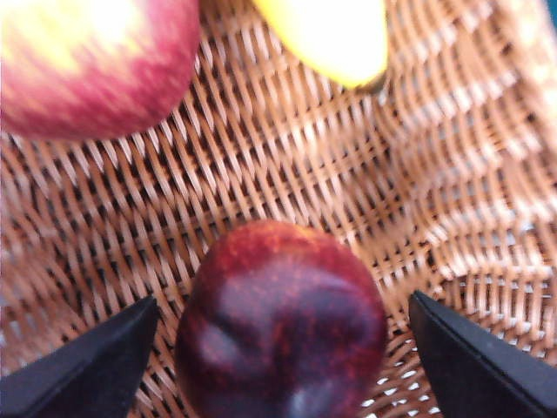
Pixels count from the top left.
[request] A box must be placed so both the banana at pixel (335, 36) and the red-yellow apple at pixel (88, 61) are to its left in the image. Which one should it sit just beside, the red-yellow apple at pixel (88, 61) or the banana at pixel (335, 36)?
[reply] the banana
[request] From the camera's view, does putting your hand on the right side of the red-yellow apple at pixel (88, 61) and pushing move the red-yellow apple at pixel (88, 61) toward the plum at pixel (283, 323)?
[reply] no
